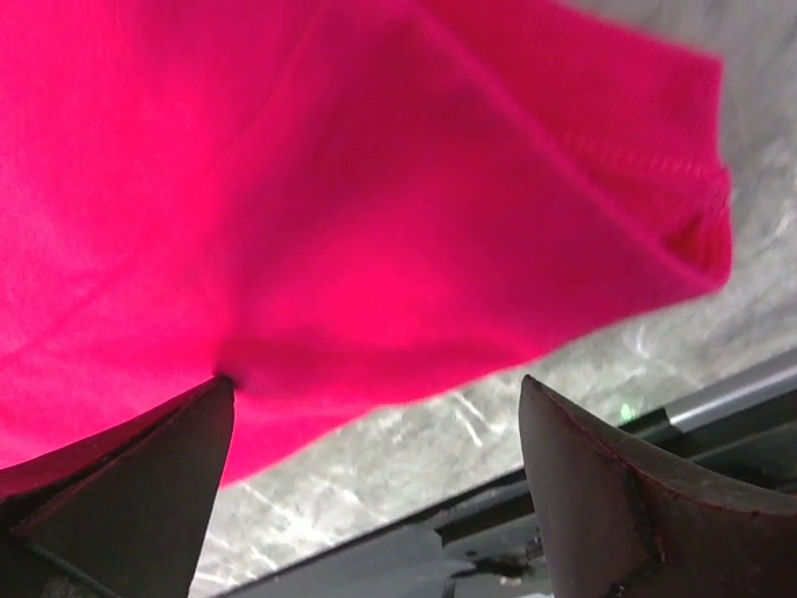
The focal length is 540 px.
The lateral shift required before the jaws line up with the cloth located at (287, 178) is 15 mm left.
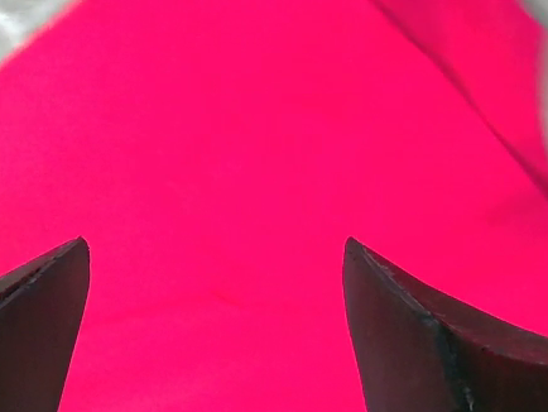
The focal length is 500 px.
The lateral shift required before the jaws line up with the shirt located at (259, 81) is 22 mm right.
